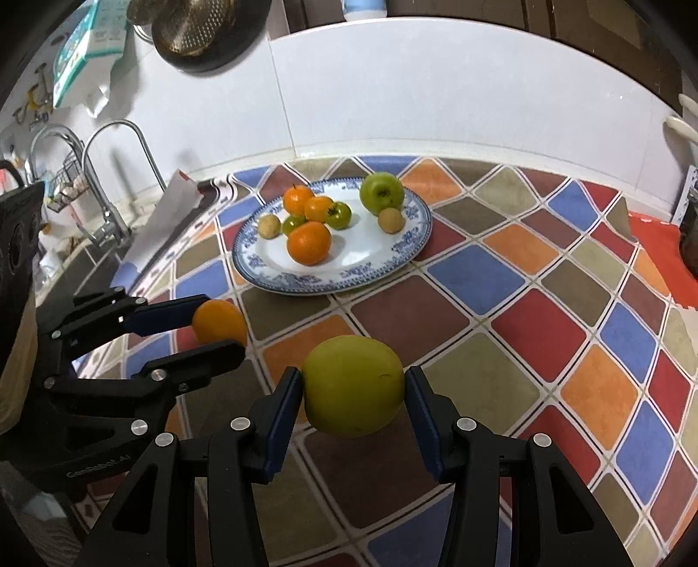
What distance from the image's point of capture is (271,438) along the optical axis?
0.072m

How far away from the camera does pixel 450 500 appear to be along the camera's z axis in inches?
4.32

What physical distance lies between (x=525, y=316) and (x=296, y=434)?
0.188m

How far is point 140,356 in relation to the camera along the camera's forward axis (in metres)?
0.204

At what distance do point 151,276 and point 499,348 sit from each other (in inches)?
16.19

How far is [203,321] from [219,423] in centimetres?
7.9

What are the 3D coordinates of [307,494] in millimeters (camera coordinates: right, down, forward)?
(-26, 111, 123)

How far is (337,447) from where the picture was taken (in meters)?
0.142

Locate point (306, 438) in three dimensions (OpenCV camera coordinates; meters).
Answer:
(-0.028, 0.085, 0.147)

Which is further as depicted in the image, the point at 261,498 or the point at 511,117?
the point at 511,117

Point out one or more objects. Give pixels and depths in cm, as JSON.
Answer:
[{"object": "blue-and-white plate", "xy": [270, 271], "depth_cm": 24.3}, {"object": "yellow-green fruit", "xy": [353, 385], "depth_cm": 10.4}, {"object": "colourful chequered cloth", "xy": [501, 305], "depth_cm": 19.2}, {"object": "green apple", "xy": [381, 192], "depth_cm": 26.5}, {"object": "white bag", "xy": [170, 210], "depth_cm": 36.4}]

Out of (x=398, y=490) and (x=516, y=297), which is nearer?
(x=398, y=490)

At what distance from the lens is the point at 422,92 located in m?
0.263

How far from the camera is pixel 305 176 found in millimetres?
367

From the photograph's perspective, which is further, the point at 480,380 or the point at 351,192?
the point at 351,192

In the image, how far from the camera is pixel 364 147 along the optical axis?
342mm

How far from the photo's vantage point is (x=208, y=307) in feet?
0.446

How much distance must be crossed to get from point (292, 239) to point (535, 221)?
281mm
